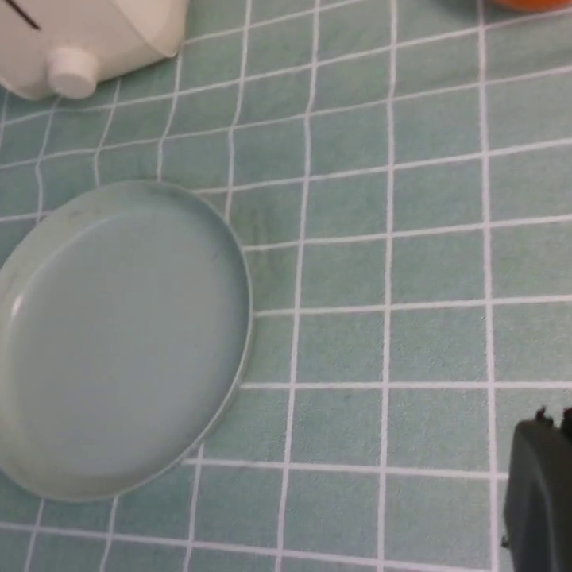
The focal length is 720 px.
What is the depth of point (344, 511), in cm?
33.1
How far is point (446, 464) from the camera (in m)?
0.32
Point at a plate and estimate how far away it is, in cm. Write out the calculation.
Position in the image: (109, 342)
Edge pixels: (4, 471), (217, 213)
Span in the image = sqrt((217 - 4)^2 + (471 - 213)^2) = 335 px
Actual span ≈ 18.7 cm
Depth = focal length * actual span / span in the image = 720 * 18.7 / 335 = 40.2 cm
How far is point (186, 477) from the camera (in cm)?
37.2
